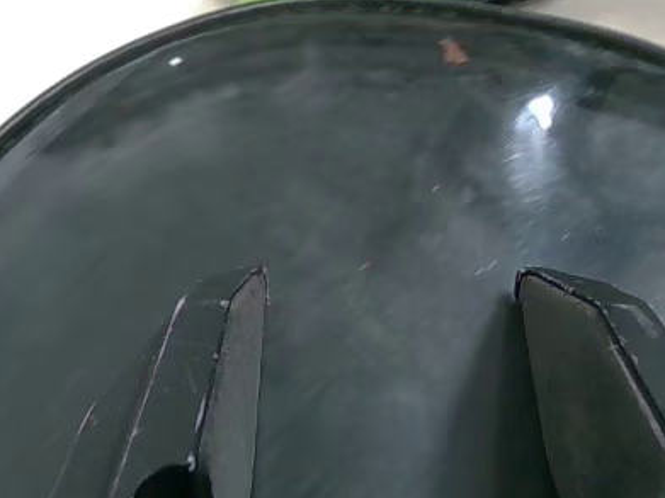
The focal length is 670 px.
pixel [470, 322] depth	0.111 m
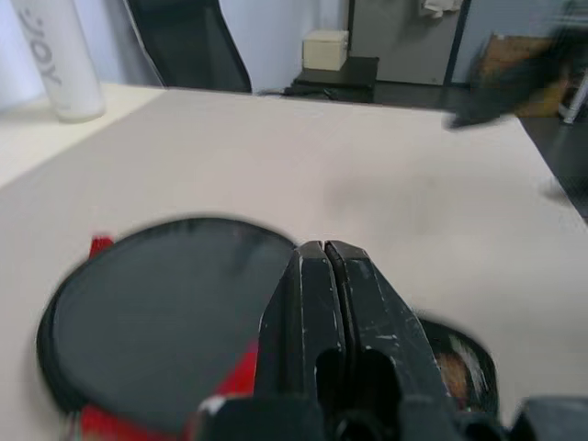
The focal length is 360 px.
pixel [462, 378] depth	0.214 m
